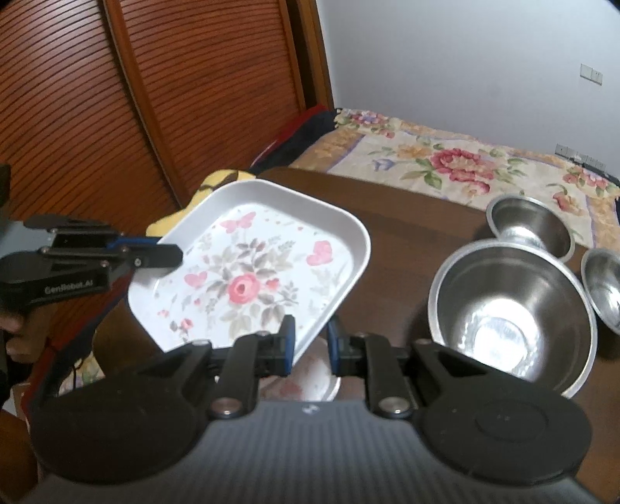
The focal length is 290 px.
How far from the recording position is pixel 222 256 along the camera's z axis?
188mm

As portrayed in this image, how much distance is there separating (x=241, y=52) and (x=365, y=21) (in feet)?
4.163

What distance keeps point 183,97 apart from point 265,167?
0.397 meters

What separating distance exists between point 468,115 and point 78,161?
6.876 ft

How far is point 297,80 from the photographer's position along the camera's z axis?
3.541 ft

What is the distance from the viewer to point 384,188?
435mm

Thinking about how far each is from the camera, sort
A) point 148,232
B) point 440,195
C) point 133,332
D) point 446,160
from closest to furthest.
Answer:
1. point 133,332
2. point 148,232
3. point 440,195
4. point 446,160

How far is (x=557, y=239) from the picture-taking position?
0.262 m

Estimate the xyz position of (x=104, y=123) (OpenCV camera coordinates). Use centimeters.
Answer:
(-57.5, -36.3, 57.7)

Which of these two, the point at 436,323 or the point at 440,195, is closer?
the point at 436,323

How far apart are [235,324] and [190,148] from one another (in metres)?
0.852

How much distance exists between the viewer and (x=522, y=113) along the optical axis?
1301mm

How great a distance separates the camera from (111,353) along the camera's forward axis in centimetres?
28.5

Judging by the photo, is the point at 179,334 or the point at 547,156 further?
the point at 547,156

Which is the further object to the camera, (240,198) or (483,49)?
(483,49)

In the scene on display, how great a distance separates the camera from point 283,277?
17.1cm

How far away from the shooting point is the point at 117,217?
2.351 ft

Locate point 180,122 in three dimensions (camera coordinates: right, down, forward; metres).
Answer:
(-0.410, -0.411, 0.762)

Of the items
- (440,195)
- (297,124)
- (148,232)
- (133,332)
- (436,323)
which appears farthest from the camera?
(297,124)

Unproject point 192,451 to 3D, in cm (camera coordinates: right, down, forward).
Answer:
(-2.3, 3.9, 4.3)

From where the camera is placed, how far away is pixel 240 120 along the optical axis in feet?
3.126

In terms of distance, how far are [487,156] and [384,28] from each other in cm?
125.1

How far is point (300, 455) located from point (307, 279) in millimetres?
125
